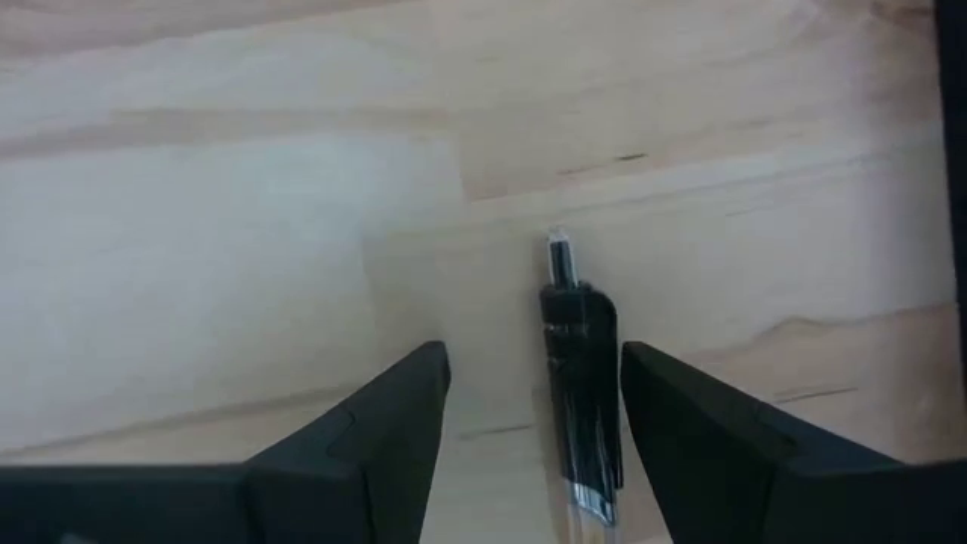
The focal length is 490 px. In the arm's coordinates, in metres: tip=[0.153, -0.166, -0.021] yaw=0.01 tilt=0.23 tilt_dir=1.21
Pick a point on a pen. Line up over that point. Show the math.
Pen: pixel (582, 380)
Spot straight below the gripper: (531, 358)
Gap right in the picture ≈ 0.008 m
Gap up in the picture ≈ -0.001 m
Picture right, in the arm's axes = (cos(yaw), sin(yaw)) = (cos(0.01), sin(0.01)) = (1.000, 0.010)
Picture up, in the arm's axes = (-sin(yaw), cos(yaw)) = (-0.010, 1.000)
Move = gap right × picture right + gap up × picture up = 0.008 × (1.000, 0.010) + (-0.001) × (-0.010, 1.000) = (0.008, -0.001) m
Goal = tip + move = (0.153, -0.166) + (0.008, -0.001) = (0.161, -0.167) m
Length of the move = √(0.008² + (-0.001)²) = 0.008 m
Lined up to begin with (within 0.02 m)? 0.008 < 0.02, so yes
